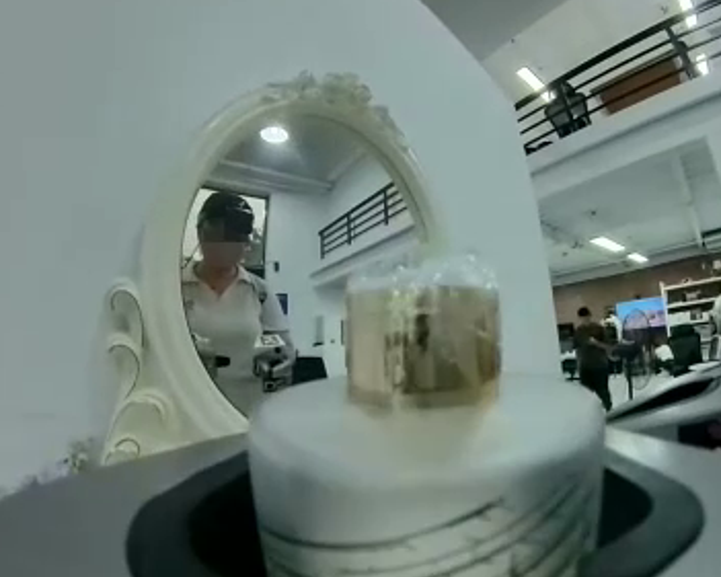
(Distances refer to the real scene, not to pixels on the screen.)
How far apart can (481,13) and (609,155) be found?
9.105ft

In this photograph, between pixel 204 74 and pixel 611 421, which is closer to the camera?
pixel 611 421

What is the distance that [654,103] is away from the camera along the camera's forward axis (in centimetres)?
157.5

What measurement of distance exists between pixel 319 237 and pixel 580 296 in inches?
266.72

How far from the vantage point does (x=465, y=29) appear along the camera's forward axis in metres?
3.307

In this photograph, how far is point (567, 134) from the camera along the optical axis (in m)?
2.497

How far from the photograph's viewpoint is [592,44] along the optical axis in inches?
118.42

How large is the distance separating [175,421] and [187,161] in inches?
13.14

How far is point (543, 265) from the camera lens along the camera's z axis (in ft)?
3.080

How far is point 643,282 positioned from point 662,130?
15.808ft

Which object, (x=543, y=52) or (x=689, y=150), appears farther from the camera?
(x=543, y=52)

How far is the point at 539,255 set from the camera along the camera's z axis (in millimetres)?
928

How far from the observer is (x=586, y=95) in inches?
94.18

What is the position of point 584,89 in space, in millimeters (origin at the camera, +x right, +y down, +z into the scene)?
(2392, -2226, 2466)

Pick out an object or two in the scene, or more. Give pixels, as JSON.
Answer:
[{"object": "small yellowish cap", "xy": [422, 335]}, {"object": "oval mirror", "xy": [263, 288]}]

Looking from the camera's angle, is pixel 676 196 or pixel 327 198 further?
pixel 676 196

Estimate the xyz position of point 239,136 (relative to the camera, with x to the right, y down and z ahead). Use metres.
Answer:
(-0.194, -0.231, 0.447)

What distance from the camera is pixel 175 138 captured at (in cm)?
39.5
